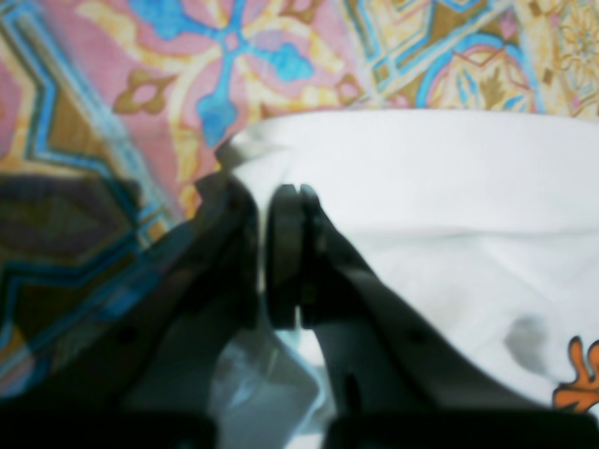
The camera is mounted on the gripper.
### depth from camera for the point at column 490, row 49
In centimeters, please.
Roughly 15.6 centimeters from the viewpoint.

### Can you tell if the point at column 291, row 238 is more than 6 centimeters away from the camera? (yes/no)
yes

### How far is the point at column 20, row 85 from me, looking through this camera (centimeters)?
Approximately 8.7 centimeters.

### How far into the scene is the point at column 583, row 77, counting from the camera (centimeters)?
Depth: 18.7 centimeters.

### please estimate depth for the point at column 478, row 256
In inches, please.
Around 6.2 inches.

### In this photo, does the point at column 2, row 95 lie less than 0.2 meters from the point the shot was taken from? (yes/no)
yes

